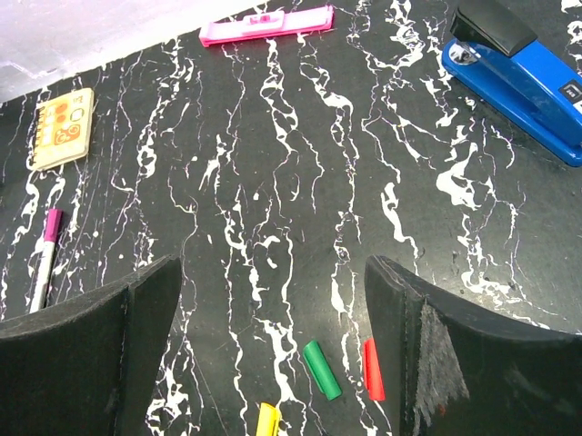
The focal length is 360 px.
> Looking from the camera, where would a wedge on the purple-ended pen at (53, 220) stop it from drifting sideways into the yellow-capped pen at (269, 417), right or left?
right
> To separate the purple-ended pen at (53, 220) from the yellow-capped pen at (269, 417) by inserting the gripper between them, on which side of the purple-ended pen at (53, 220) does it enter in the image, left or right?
right
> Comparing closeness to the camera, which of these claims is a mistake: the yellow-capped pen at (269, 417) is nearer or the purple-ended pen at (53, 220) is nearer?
the purple-ended pen is nearer
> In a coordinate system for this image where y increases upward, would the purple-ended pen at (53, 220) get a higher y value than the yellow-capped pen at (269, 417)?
yes
